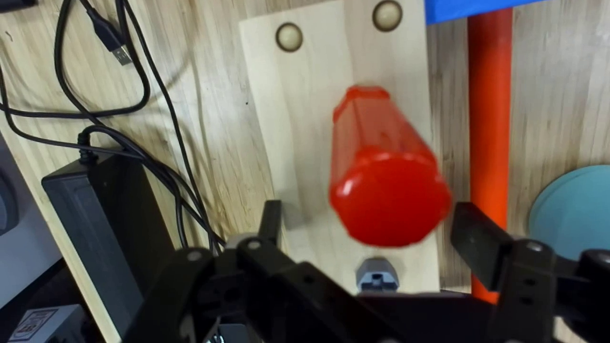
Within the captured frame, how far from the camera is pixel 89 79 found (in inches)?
10.94

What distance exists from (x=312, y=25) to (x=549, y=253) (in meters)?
0.11

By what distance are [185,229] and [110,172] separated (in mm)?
88

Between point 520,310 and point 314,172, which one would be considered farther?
point 314,172

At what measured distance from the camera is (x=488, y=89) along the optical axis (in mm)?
180

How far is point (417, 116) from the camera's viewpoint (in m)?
0.14

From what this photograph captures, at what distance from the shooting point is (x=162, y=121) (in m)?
0.28

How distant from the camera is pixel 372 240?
7.5cm

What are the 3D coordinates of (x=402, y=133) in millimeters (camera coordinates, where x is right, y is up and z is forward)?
(22, 9, 80)

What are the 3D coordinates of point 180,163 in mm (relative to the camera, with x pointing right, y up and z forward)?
(-106, 8, 296)

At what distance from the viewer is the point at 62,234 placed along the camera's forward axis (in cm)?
34.4

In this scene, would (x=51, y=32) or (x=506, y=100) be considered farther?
(x=51, y=32)

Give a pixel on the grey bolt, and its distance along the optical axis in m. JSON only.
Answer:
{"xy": [377, 274], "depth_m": 0.163}

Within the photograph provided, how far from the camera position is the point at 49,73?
0.28 meters

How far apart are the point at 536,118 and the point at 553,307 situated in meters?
0.20

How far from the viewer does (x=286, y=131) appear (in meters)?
0.15

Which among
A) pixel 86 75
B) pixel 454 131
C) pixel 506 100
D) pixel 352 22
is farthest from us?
pixel 86 75

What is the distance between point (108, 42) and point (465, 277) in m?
0.34
